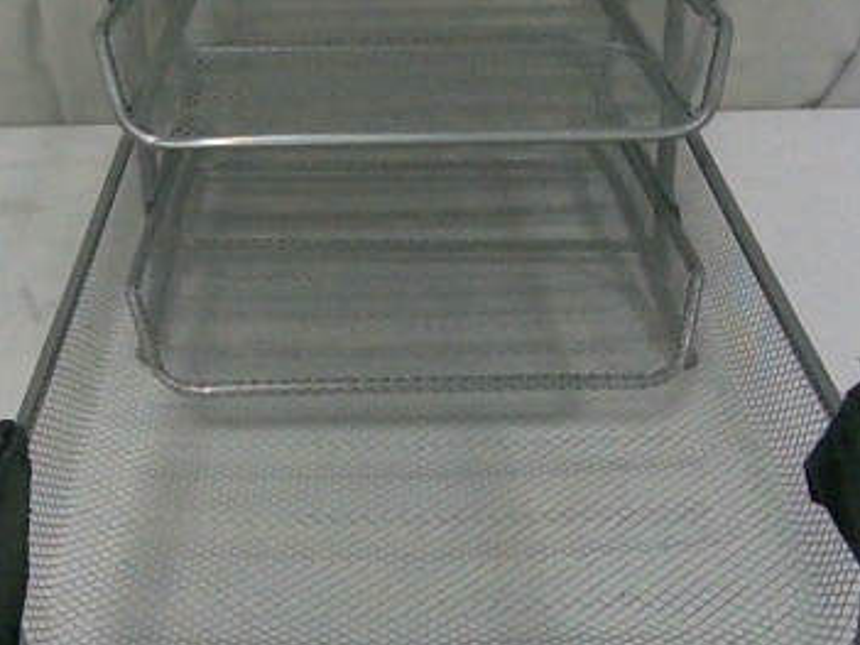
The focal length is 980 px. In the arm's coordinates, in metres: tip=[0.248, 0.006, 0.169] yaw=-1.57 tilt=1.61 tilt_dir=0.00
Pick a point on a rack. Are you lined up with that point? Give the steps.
Rack: at (398, 131)
Spot straight below the gripper: below the picture
Error right in the picture ~ 0.023 m
Error up in the picture ~ 0.279 m
Picture right, in the arm's axes = (cos(yaw), sin(yaw)) = (cos(-1.57), sin(-1.57)) = (0.001, -1.000)
Picture up, in the arm's axes = (-sin(yaw), cos(yaw)) = (1.000, 0.001)
Move = error right * picture right + error up * picture up = 0.023 * (0.001, -1.000) + 0.279 * (1.000, 0.001) = (0.279, -0.023) m
Goal = tip + move = (0.248, 0.006) + (0.279, -0.023) = (0.527, -0.017) m
Distance to move = sqrt(0.279**2 + (-0.023)**2) = 0.280 m
Lined up (within 0.02 m)? 0.280 >= 0.02, so no
